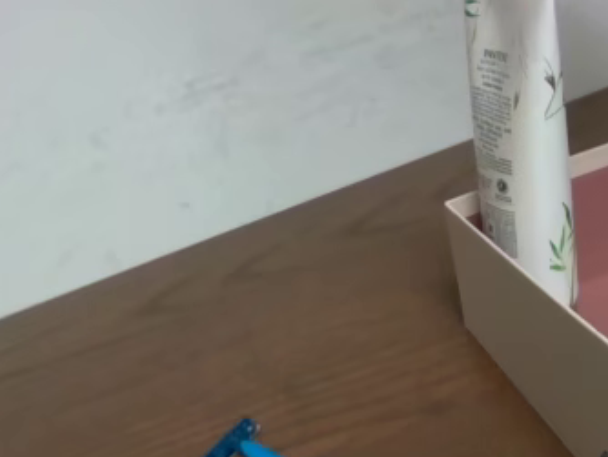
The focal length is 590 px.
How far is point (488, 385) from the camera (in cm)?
33.9
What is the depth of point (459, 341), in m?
0.378
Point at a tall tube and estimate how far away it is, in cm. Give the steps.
Pixel: (521, 117)
Edge pixels: (474, 135), (567, 129)
Size in the image = √((567 - 474)² + (135 - 129)²) = 93 px
Actual size ≈ 4.8 cm
Distance = focal length × actual size / size in the image = 590 × 4.8 / 93 = 30.5 cm
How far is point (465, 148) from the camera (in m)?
0.640
